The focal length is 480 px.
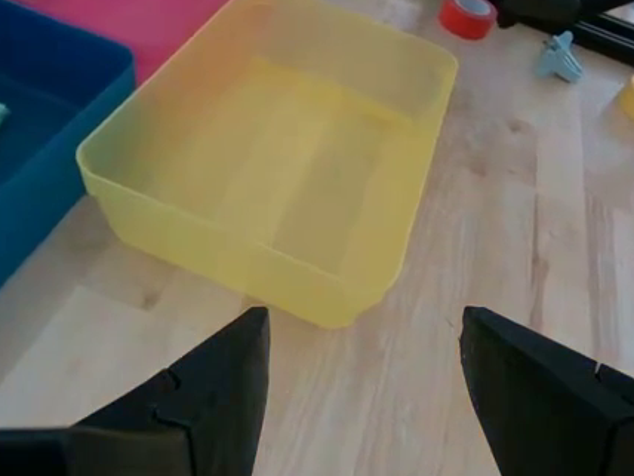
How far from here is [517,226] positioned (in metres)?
0.384

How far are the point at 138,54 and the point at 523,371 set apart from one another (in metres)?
0.419

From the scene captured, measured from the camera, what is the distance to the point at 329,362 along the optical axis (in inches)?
11.18

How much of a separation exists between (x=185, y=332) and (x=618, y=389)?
0.799 ft

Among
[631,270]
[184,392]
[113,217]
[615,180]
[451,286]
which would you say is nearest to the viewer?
[184,392]

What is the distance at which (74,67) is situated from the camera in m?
0.330

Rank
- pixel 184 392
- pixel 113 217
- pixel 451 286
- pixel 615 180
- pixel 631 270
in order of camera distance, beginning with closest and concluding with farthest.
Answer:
1. pixel 184 392
2. pixel 113 217
3. pixel 451 286
4. pixel 631 270
5. pixel 615 180

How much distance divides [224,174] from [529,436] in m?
0.304

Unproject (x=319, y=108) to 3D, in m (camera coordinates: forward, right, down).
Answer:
(0.415, 0.002, -0.111)

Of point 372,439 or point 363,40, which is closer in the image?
point 372,439

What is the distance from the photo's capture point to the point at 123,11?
43.7 cm

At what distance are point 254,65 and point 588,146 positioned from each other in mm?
333

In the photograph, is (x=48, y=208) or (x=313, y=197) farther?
(x=313, y=197)

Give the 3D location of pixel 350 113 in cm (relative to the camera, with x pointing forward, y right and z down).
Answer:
(42.2, 2.9, -10.9)

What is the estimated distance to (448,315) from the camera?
321 millimetres

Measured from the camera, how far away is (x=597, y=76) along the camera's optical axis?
1.816 ft

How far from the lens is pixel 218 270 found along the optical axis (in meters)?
0.284

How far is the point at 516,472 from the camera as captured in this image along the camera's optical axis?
0.082 metres

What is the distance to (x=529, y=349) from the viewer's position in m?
0.080

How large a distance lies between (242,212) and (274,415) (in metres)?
0.139

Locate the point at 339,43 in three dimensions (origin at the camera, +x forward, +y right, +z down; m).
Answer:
(0.410, 0.020, -0.166)

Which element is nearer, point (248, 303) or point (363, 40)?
point (248, 303)

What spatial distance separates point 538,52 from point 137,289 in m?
0.519
